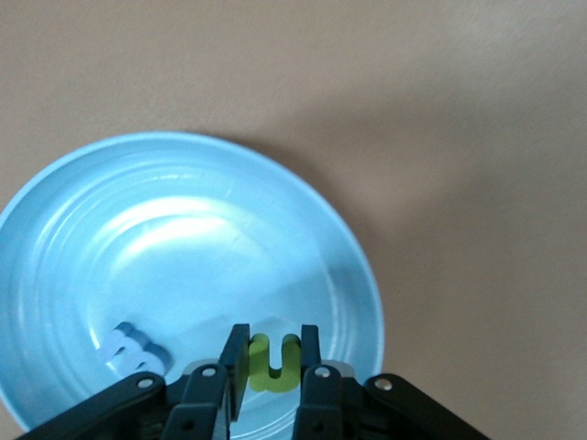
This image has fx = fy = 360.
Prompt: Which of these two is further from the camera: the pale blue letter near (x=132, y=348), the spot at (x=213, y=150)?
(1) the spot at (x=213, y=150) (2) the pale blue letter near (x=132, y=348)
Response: 2

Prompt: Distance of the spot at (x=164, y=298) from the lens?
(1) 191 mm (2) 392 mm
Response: 1

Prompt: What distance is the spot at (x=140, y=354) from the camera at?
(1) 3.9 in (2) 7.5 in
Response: 2

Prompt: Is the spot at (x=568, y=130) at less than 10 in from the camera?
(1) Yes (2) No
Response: 1

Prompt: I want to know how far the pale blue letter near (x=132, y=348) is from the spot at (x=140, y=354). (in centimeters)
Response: 0.5 cm

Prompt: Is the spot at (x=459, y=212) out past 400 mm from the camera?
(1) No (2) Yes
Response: 1

